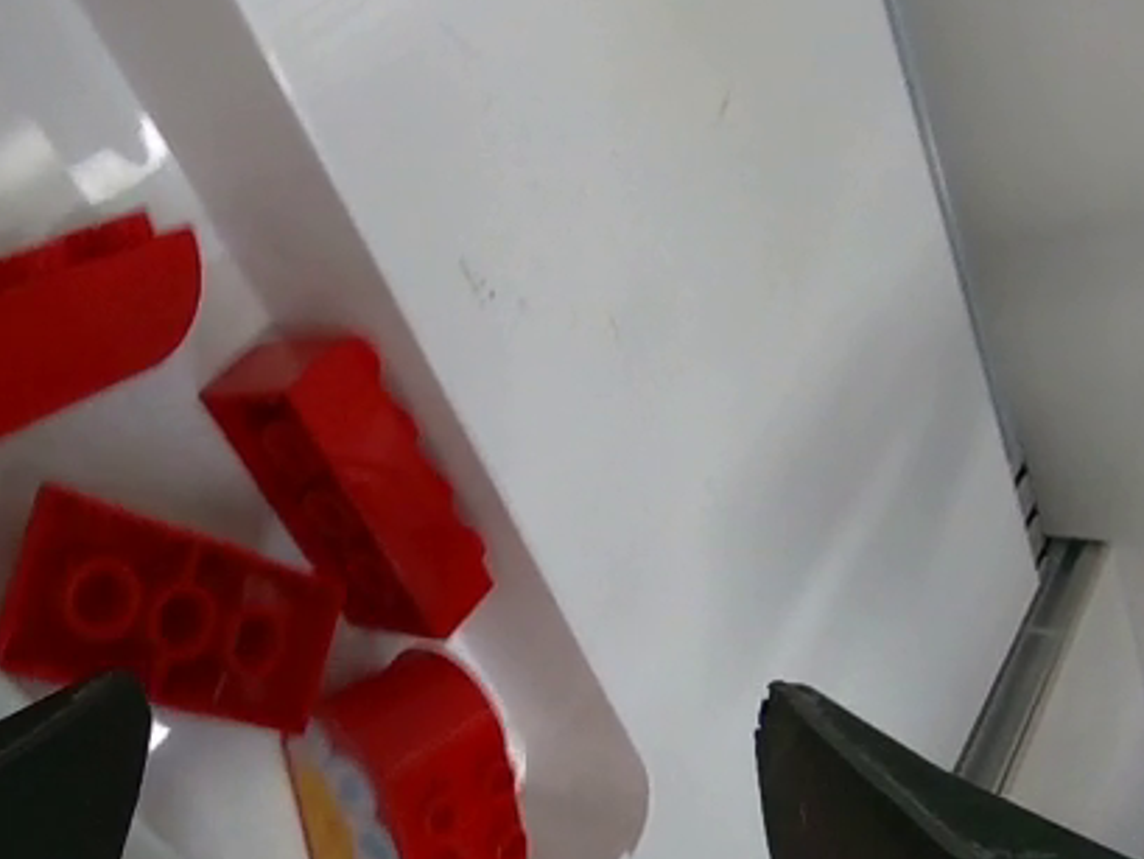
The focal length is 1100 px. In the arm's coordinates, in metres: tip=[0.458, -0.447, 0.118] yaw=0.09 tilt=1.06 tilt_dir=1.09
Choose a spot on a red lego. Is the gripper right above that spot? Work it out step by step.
Red lego: at (303, 409)
Where the gripper would land: (199, 658)
Offset right in the image ~ 0.016 m
Offset up in the image ~ 0.045 m
Image right, in the arm's axes = (cos(yaw), sin(yaw)) = (cos(0.09), sin(0.09)) = (0.996, 0.090)
Image up, in the arm's axes = (-sin(yaw), cos(yaw)) = (-0.090, 0.996)
Move = offset right * image right + offset up * image up = 0.016 * (0.996, 0.090) + 0.045 * (-0.090, 0.996) = (0.012, 0.046) m
Goal = tip + move = (0.458, -0.447) + (0.012, 0.046) = (0.470, -0.401) m
Distance to move = sqrt(0.012**2 + 0.046**2) = 0.048 m
Lined up (within 0.02 m)? 0.048 >= 0.02, so no
